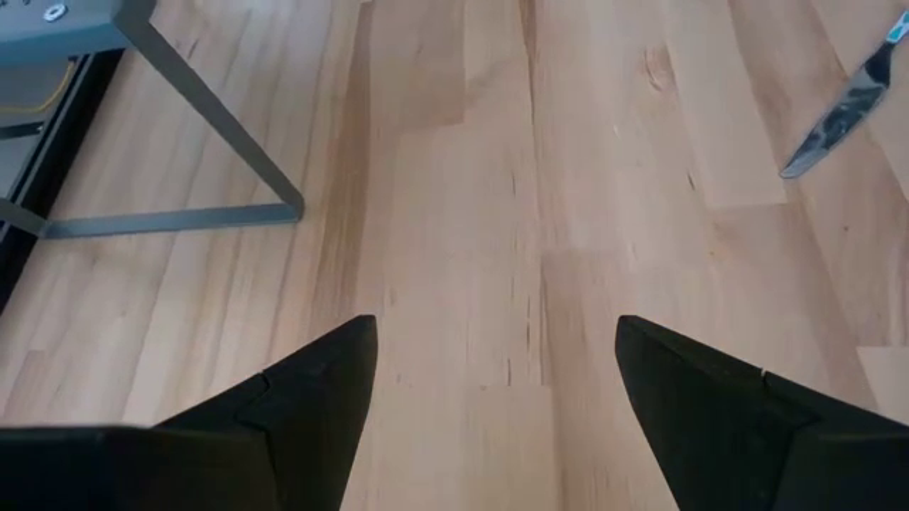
**Question:** In 3D, how far are the fingertips from the slim knife near 869,84?
**Answer:** ~300 mm

